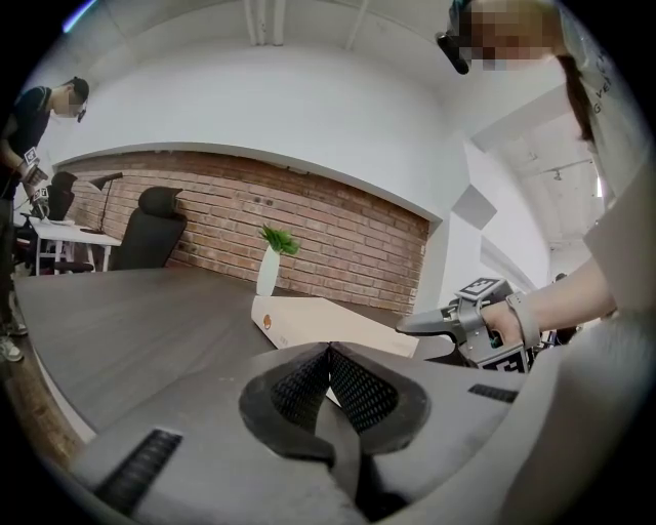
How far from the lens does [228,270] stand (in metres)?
0.778

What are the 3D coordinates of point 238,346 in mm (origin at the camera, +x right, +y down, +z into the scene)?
(-169, 156, 244)

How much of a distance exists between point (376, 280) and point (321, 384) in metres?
0.917

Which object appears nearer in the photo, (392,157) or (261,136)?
(261,136)

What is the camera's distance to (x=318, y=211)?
0.883m

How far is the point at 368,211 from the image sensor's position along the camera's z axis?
948 mm

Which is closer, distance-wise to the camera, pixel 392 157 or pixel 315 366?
pixel 315 366

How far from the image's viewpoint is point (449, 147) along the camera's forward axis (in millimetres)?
868

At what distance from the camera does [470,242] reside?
90.2 centimetres

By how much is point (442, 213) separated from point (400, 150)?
1.726 ft

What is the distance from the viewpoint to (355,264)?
92.6cm

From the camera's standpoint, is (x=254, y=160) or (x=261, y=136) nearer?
(x=261, y=136)

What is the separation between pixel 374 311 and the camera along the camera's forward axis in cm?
84.8

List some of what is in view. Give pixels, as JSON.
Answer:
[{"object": "office chair", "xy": [150, 231]}, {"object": "box", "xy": [339, 322]}]

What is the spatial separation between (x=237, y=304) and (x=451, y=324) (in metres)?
0.534

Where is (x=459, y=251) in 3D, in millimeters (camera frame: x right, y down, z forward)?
(887, -73, 869)

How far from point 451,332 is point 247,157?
3.723ft

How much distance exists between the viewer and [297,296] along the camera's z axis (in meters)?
0.756
